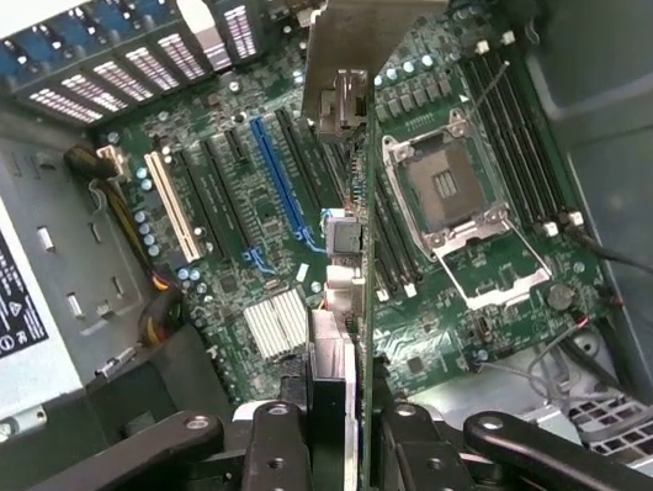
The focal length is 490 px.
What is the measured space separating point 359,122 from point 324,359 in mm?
64

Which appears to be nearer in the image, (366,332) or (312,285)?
(366,332)

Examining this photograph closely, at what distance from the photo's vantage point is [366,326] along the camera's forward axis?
4.90 inches

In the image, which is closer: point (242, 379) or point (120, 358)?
point (120, 358)

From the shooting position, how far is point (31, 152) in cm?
26.8

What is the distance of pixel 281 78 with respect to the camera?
36.7cm

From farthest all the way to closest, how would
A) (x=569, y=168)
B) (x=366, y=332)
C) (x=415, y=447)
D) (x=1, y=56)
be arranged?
1. (x=569, y=168)
2. (x=1, y=56)
3. (x=366, y=332)
4. (x=415, y=447)

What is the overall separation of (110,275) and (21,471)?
0.121 m

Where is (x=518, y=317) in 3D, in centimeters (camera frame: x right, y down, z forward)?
(15.0, 5.7, 38.9)

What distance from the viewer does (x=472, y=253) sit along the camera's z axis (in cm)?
38.4

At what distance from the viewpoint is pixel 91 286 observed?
28.0cm

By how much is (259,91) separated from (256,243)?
0.381 feet

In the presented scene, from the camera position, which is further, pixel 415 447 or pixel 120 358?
pixel 120 358

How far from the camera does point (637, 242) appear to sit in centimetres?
33.8

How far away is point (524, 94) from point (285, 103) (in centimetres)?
18.4

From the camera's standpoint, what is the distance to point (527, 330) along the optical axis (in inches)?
15.36

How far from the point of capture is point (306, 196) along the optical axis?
372 mm

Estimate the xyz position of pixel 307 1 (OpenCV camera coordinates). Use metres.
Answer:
(-0.014, -0.177, 0.346)

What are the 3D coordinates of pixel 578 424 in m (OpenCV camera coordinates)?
(0.192, 0.137, 0.380)

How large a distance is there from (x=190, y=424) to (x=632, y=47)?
0.302 m

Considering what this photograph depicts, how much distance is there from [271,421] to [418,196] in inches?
11.56

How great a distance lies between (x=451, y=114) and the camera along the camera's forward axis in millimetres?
374

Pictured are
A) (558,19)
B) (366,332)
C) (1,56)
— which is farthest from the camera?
(558,19)
